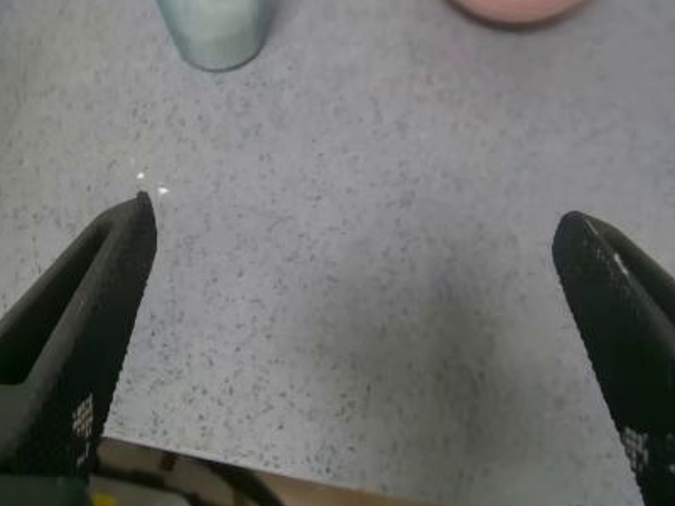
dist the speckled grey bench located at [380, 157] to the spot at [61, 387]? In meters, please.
0.336 meters

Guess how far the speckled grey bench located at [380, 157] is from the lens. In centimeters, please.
39.1 centimeters

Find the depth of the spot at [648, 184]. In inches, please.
15.3 inches

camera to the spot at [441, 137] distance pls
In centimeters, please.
39.9 centimeters

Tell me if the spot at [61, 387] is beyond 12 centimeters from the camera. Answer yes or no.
No

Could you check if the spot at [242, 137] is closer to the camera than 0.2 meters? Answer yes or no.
No

